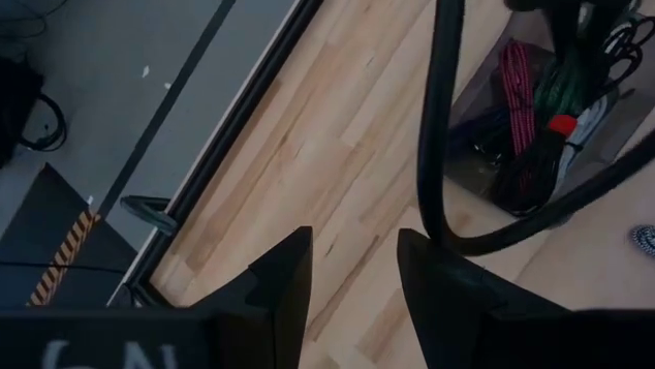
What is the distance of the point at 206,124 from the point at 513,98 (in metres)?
1.462

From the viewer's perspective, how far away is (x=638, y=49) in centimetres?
28.0

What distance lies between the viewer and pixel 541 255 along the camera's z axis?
0.345 m

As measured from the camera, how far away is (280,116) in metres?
0.465

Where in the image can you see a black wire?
(436, 154)

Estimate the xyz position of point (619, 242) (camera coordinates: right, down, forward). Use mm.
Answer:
(290, 57, 325)

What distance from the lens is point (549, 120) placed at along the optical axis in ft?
1.040

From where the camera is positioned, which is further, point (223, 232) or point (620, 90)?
point (223, 232)

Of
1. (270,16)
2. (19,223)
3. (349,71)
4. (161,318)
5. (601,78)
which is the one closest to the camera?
(161,318)

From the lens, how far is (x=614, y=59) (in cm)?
29.2

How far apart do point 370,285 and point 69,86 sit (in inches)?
89.23

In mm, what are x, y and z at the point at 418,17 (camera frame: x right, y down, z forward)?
(115, -210, 420)

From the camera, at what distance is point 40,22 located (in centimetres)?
205.9

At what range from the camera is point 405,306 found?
0.382 meters

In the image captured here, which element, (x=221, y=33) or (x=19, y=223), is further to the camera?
(x=19, y=223)

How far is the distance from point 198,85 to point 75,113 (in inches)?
32.93

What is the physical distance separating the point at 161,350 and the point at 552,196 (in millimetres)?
384

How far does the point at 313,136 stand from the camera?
17.52 inches
